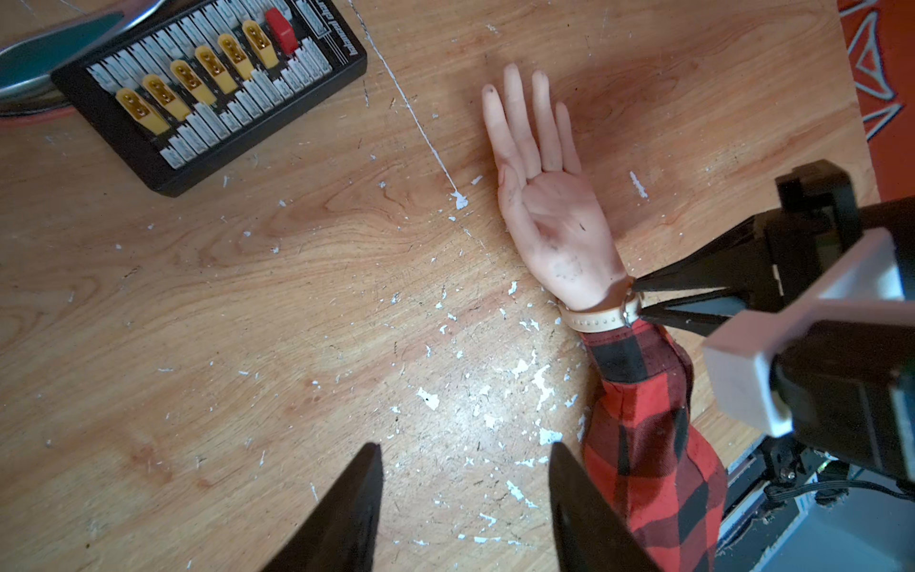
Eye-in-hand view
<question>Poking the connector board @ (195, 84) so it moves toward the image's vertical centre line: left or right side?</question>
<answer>left</answer>
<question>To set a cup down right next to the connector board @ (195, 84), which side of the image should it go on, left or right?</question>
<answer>left</answer>
